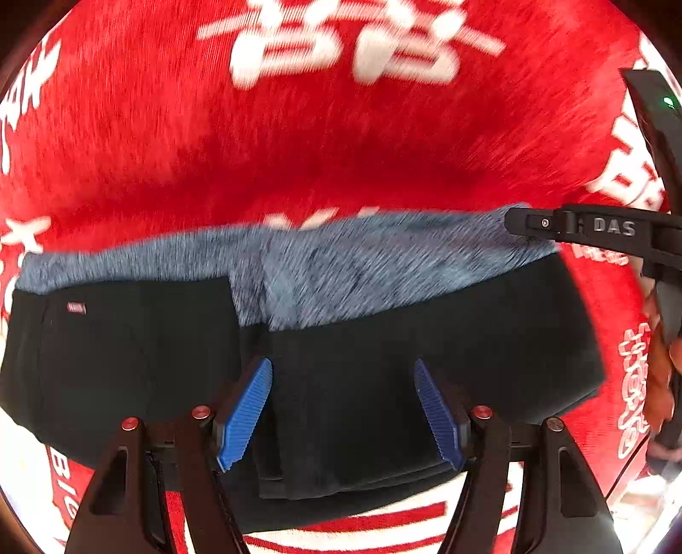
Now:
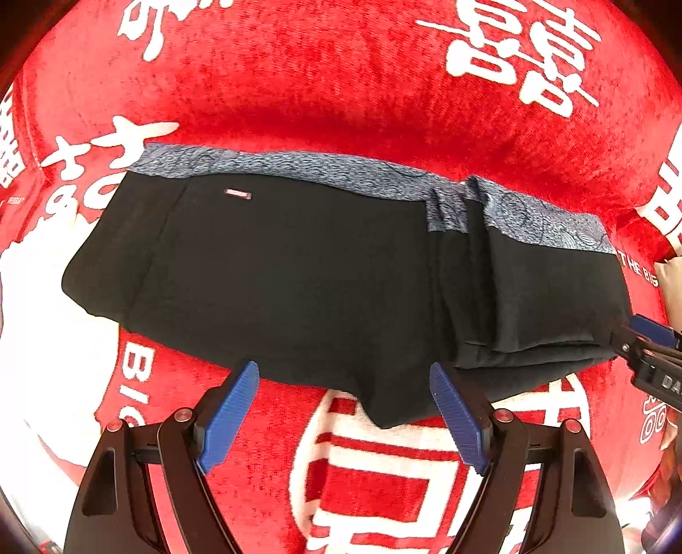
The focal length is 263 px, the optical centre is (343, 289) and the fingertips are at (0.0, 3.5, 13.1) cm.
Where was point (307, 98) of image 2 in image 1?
[117, 176]
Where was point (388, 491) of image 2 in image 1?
out of view
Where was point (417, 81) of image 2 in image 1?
[206, 114]
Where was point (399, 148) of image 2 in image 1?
[233, 195]
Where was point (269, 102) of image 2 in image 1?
[93, 190]
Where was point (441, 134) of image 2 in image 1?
[267, 163]
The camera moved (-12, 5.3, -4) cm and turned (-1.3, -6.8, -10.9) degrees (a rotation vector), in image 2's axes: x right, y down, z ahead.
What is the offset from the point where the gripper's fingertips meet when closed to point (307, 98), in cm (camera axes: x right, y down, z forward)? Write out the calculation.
In image 1: (117, 176)
Lens distortion: too large to triangulate
Estimated depth ~ 21.0 cm
Right of the camera ~ -3.6 cm
Down from the camera ~ -19.1 cm
From the fingertips = (right, down, depth) - fingertips = (-3.6, -19.1, 21.0) - (0.0, 3.5, 13.1) = (-3.6, -22.6, 7.9) cm
Is that point where the fingertips would close? no
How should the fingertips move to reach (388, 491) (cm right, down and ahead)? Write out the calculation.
In image 1: out of view, so can't triangulate
Estimated depth ~ 14.9 cm
Right of the camera ~ 3.3 cm
Down from the camera ~ 14.7 cm
From the fingertips = (right, down, depth) - fingertips = (3.3, 14.7, 14.9) - (0.0, 3.5, 13.1) = (3.3, 11.2, 1.8) cm
Is that point where the fingertips would close? no
